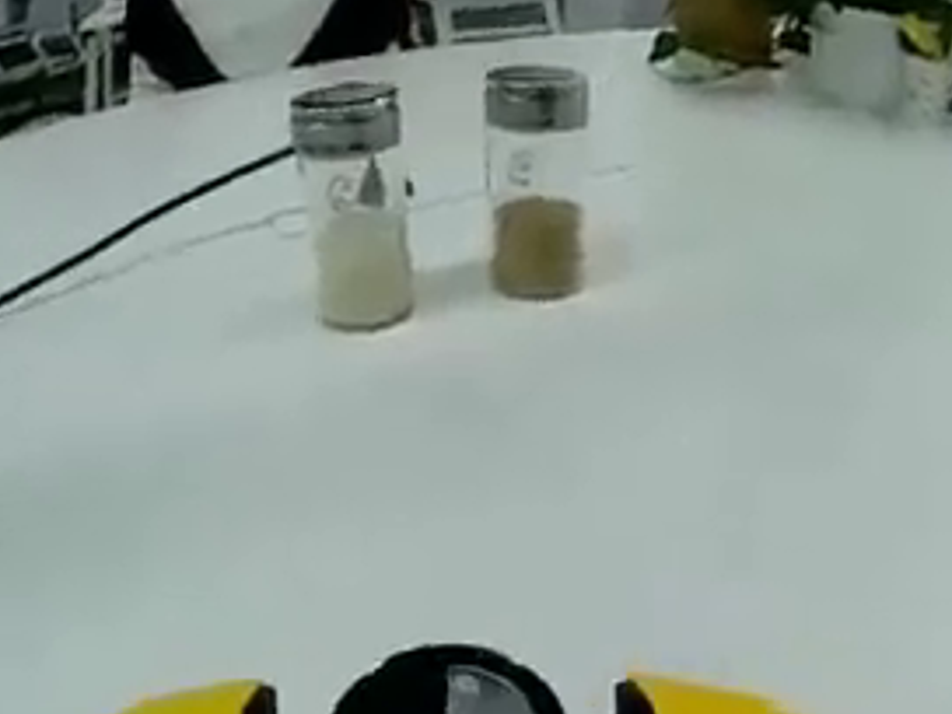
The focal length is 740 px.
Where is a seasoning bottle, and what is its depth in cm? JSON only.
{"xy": [341, 124], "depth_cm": 32.9}
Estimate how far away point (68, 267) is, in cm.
44.7
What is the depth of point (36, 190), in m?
0.654
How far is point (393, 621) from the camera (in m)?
0.237
